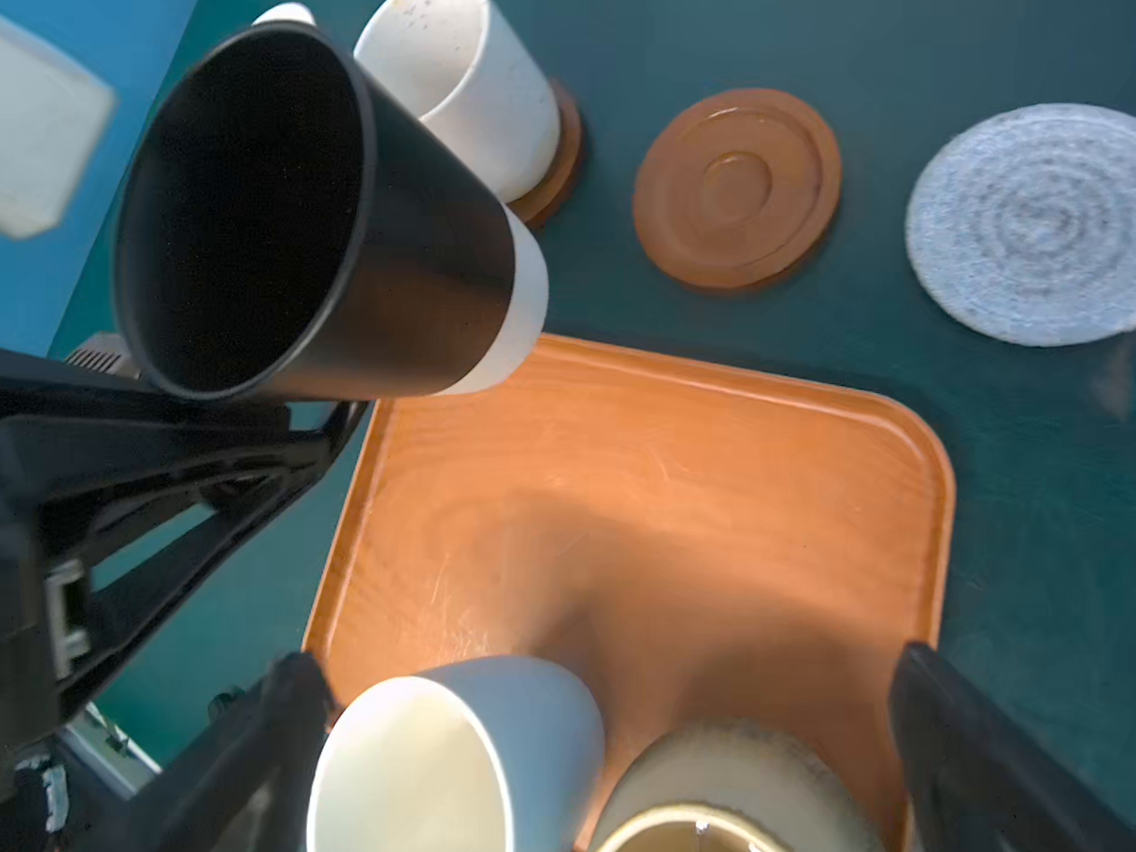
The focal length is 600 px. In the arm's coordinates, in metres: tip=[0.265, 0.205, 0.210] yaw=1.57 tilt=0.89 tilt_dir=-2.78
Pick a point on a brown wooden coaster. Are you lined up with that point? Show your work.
Brown wooden coaster: pixel (740, 177)
Where the gripper would land if it went straight down: (767, 608)
Error right in the image ≈ 0.008 m (as if seen from straight overhead; perspective puts the point's pixel left of the landing spot)
Error up in the image ≈ 0.200 m
Image right, in the arm's axes = (cos(yaw), sin(yaw)) = (cos(1.57), sin(1.57)) = (0.001, 1.000)
Image up, in the arm's axes = (-sin(yaw), cos(yaw)) = (-1.000, 0.001)
Move = error right × image right + error up × image up = 0.008 × (0.001, 1.000) + 0.200 × (-1.000, 0.001) = (-0.200, 0.008) m
Goal = tip + move = (0.265, 0.205) + (-0.200, 0.008) = (0.065, 0.213) m
Distance to move = √((-0.200)² + 0.008²) = 0.200 m
Lined up (within 0.02 m)? 0.200 ≥ 0.02, so no
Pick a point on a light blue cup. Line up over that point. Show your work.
Light blue cup: pixel (460, 757)
Where the gripper would land if it went straight down: (767, 608)
Error right in the image ≈ -0.134 m
Error up in the image ≈ -0.057 m
Image right, in the arm's axes = (cos(yaw), sin(yaw)) = (cos(1.57), sin(1.57)) = (0.001, 1.000)
Image up, in the arm's axes = (-sin(yaw), cos(yaw)) = (-1.000, 0.001)
Move = error right × image right + error up × image up = -0.134 × (0.001, 1.000) + (-0.057) × (-1.000, 0.001) = (0.057, -0.134) m
Goal = tip + move = (0.265, 0.205) + (0.057, -0.134) = (0.322, 0.071) m
Distance to move = √(0.057² + (-0.134)²) = 0.146 m
Lined up before the move (within 0.02 m)? 0.146 ≥ 0.02, so no
